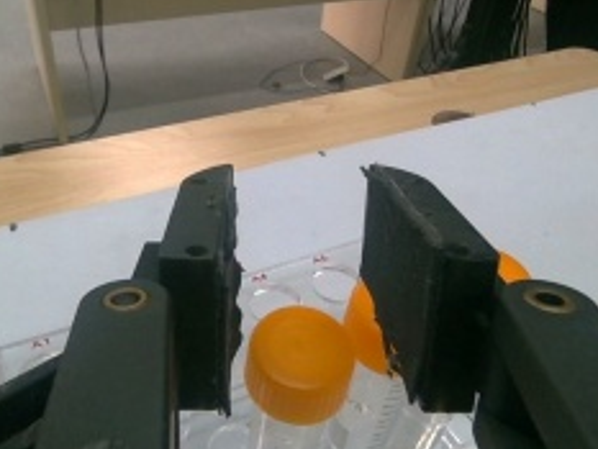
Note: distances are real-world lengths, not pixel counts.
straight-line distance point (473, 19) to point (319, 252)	54.0 inches
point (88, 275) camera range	10.8 inches
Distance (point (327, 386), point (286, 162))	11.2 inches
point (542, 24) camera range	64.0 inches
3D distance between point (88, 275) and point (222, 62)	74.2 inches
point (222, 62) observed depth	80.4 inches
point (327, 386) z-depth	3.6 inches
